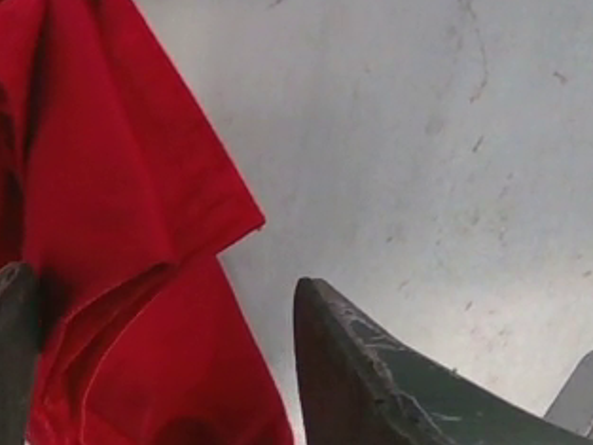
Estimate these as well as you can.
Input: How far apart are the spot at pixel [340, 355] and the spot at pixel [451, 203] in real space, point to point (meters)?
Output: Approximately 0.180 m.
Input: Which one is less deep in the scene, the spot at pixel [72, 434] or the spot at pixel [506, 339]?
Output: The spot at pixel [72, 434].
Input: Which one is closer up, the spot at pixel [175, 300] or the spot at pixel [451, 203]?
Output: The spot at pixel [175, 300].
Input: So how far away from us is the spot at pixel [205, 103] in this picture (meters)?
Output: Approximately 0.212 m.
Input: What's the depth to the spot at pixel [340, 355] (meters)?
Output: Approximately 0.106 m.
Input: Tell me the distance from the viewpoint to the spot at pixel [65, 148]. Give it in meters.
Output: Approximately 0.161 m.
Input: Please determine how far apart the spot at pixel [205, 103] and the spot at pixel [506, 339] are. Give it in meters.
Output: Approximately 0.170 m.
